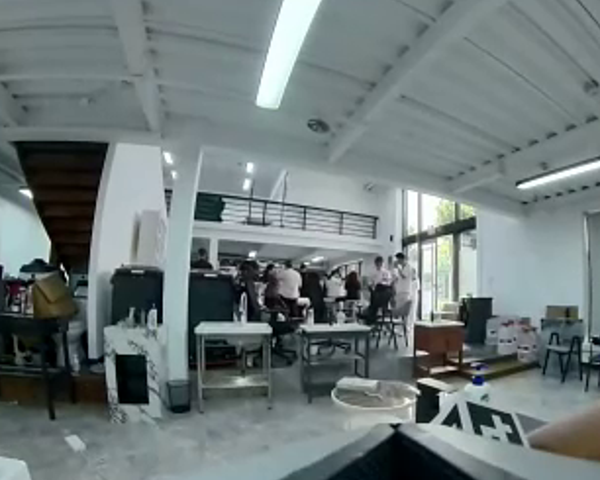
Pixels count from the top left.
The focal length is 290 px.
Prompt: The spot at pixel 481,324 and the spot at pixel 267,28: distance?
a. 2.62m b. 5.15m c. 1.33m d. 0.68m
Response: b. 5.15m

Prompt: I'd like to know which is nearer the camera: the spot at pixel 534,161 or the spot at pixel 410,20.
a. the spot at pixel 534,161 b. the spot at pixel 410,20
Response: b. the spot at pixel 410,20

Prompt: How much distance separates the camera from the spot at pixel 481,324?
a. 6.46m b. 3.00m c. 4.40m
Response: c. 4.40m

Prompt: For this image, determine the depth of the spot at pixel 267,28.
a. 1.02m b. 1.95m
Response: b. 1.95m

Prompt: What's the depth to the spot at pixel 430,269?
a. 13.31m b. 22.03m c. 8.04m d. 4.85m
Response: d. 4.85m

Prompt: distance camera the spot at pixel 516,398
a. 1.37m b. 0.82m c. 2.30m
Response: c. 2.30m

